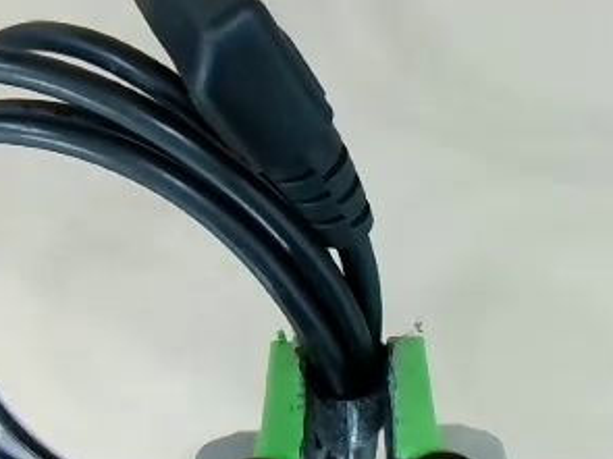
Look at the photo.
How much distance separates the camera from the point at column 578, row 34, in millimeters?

272 mm

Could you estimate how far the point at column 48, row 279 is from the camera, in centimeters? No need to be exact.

40 cm

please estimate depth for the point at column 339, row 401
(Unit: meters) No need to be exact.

0.14 m

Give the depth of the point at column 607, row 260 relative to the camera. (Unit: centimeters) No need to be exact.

32 cm

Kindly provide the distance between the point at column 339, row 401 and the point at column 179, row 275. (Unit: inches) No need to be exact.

10 in

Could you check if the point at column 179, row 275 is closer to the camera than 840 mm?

Yes

